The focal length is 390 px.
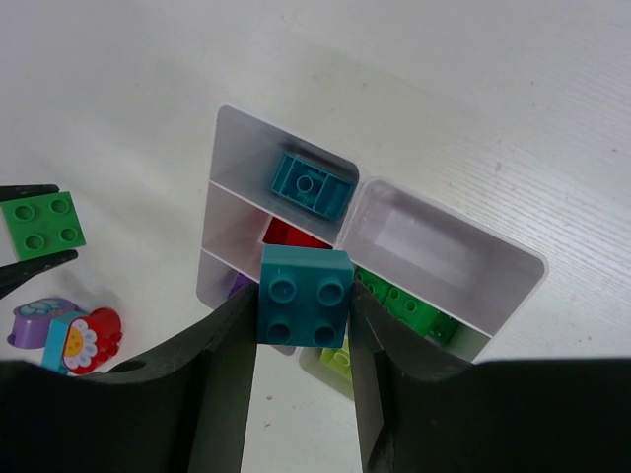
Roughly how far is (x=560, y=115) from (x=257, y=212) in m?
0.245

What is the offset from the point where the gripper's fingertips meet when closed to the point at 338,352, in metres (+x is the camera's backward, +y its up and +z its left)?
(-0.141, -0.065, -0.021)

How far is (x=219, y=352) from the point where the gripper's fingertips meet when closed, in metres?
0.066

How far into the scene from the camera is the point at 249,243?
0.332 meters

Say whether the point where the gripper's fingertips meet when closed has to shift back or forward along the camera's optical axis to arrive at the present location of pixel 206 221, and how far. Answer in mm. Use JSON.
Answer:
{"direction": "forward", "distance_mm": 117}

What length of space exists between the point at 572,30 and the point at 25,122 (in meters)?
0.548

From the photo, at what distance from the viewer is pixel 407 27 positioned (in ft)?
1.032

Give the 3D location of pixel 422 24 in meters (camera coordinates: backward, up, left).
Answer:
(-0.311, 0.174, -0.085)

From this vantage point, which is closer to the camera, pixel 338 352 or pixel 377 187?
pixel 377 187

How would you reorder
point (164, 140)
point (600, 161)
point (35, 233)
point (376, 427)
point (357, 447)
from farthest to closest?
point (164, 140)
point (357, 447)
point (600, 161)
point (35, 233)
point (376, 427)

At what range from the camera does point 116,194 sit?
409 millimetres

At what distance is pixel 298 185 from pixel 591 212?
0.218 meters

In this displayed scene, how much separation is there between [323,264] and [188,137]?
296mm

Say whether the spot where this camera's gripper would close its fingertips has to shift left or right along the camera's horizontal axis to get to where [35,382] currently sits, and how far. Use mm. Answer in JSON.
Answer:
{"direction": "left", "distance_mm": 21}

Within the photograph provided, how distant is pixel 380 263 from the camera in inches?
9.92

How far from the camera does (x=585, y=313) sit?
0.287 m

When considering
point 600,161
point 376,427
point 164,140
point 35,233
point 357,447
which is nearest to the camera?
point 376,427

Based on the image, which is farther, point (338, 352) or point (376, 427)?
point (338, 352)

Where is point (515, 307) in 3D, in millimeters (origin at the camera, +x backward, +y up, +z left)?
(-192, -34, -98)

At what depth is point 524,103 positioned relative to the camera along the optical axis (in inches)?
11.50

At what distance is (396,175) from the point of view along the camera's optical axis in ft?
1.059

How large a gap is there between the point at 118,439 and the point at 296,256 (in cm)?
9.4

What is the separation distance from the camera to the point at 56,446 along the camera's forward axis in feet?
0.126

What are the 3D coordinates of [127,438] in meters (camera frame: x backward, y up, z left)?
(-0.052, -0.027, 0.026)

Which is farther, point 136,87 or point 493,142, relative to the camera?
point 136,87

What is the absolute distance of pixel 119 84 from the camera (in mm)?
402

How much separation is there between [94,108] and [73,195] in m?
0.098
